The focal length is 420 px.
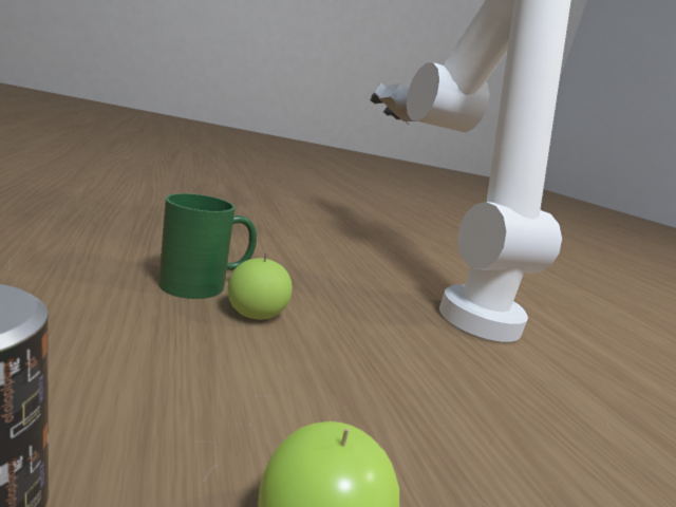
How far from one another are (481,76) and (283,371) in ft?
1.662

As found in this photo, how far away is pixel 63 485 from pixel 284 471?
0.138m

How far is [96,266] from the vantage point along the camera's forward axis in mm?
513

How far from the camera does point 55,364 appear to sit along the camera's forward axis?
33.5 centimetres

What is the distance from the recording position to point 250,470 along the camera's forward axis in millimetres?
279

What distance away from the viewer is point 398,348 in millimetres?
479

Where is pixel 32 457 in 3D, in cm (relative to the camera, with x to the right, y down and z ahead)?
(-14.6, 9.7, 19.8)

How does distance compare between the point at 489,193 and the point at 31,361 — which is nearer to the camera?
the point at 31,361

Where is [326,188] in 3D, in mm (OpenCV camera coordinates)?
(-38, -223, 1426)

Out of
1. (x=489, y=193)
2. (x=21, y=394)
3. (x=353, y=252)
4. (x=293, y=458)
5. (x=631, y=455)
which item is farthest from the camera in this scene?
(x=353, y=252)

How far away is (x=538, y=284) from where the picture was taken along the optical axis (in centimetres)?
85.0

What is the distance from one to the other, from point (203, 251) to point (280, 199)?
65.3 centimetres

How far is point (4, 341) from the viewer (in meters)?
0.169

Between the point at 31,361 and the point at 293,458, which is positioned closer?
the point at 31,361

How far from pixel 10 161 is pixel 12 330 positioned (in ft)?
3.122

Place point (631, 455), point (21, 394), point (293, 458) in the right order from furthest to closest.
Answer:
point (631, 455) > point (293, 458) > point (21, 394)

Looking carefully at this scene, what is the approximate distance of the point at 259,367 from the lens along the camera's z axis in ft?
1.277

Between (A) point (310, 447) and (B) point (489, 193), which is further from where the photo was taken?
(B) point (489, 193)

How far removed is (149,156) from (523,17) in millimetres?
1122

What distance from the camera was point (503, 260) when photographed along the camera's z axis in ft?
1.694

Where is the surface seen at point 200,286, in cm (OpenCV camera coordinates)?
(-16.1, 3.9, 48.5)

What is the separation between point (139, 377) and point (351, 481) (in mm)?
218

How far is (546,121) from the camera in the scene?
0.520 meters
